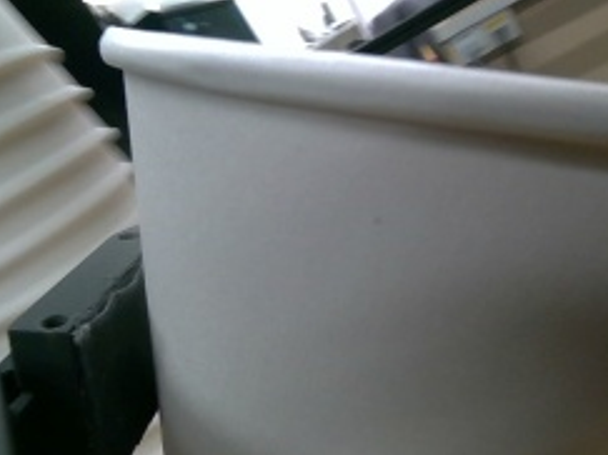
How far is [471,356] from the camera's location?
54 millimetres

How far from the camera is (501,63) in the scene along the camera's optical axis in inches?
55.79

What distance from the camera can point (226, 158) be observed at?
55 mm

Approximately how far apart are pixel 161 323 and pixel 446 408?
38 millimetres

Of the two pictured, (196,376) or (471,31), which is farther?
(471,31)

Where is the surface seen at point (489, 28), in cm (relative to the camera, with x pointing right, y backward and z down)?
(49.1, -138.5, -52.6)

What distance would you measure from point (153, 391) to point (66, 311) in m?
0.021

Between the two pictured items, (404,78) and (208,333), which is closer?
(404,78)

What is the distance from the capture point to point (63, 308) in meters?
0.071

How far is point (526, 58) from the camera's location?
1405 mm

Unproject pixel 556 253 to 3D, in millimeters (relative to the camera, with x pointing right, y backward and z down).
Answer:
(24, -49, 2)

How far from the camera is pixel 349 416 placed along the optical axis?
60mm

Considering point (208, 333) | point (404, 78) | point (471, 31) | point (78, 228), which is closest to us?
point (404, 78)

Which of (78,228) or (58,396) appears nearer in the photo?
(58,396)

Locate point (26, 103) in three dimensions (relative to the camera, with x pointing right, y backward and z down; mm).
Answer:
(-83, -170, -37)

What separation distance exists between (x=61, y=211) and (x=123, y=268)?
0.105 meters

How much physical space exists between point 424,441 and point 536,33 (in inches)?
60.58

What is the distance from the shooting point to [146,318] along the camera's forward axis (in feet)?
0.266

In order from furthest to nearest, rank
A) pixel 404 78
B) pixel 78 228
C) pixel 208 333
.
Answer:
pixel 78 228 > pixel 208 333 > pixel 404 78

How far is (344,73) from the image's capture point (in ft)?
0.149

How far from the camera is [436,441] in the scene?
0.059 meters

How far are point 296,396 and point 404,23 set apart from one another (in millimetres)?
1142
